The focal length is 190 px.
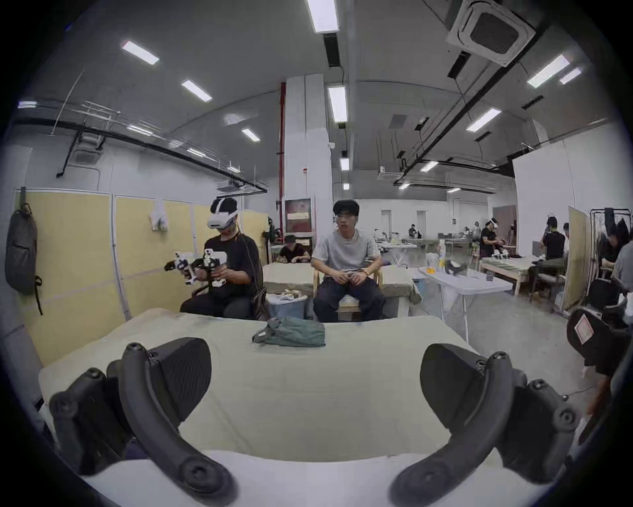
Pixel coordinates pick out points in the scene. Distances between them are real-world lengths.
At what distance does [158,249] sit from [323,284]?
61.64 inches

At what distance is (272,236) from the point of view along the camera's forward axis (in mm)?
3396

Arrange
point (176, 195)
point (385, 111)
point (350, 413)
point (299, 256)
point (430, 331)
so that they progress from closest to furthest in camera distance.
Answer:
1. point (350, 413)
2. point (430, 331)
3. point (299, 256)
4. point (385, 111)
5. point (176, 195)

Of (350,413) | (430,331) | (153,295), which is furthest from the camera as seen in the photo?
(153,295)

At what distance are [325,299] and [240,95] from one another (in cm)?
636.3

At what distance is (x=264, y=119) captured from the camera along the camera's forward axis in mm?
5586

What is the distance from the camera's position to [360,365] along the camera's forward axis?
2.035ft

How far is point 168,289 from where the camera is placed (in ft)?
4.679

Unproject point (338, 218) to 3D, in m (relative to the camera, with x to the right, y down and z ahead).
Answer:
(0.172, -0.276, 1.454)

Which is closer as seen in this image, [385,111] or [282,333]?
[282,333]

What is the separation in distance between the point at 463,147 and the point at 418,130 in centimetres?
282.3

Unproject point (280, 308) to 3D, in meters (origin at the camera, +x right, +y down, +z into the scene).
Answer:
(-0.342, 0.530, 1.734)

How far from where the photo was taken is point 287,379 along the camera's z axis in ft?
1.828

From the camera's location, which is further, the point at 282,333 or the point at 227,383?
the point at 282,333

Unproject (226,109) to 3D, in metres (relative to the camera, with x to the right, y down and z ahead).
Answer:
(-3.055, -4.883, 4.631)

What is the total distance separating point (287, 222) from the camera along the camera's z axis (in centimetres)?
390.0

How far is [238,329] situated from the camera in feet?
2.962

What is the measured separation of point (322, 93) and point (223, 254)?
4893 millimetres

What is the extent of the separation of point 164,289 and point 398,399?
6.385 feet

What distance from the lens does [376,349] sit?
71.3 cm

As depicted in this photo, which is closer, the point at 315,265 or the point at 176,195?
the point at 315,265

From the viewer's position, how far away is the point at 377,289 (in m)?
1.347

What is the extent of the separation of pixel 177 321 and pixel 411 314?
2385 millimetres
